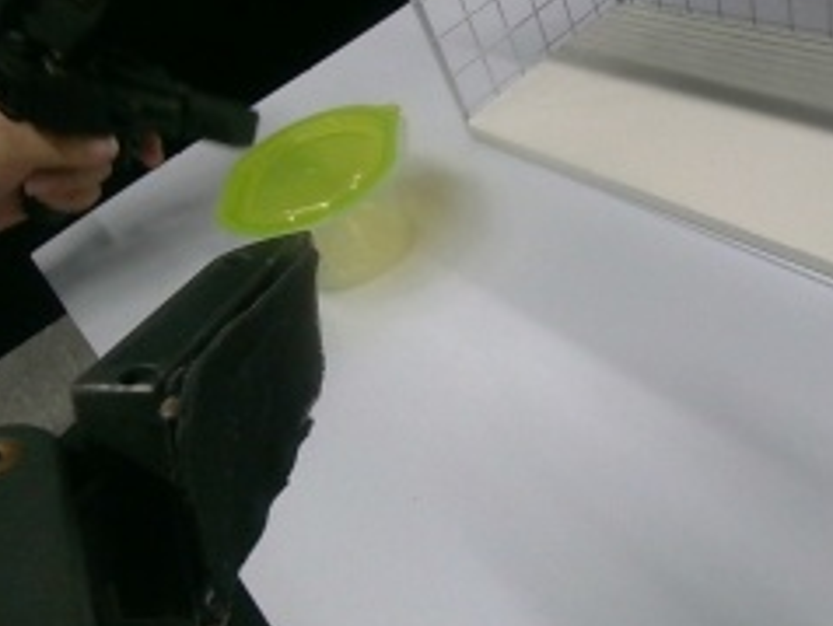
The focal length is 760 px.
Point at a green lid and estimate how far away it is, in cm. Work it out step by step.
Location: (313, 166)
Endpoints: (218, 217), (399, 127)
Size in the image = √((399 − 218)² + (217 − 127)²) = 202 px
Real size ≈ 10.5 cm
Distance = focal length × real size ÷ size in the image = 760 × 10.5 ÷ 202 = 39.5 cm
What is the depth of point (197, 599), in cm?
6.7
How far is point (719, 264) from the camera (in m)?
0.354
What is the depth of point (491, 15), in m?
0.608
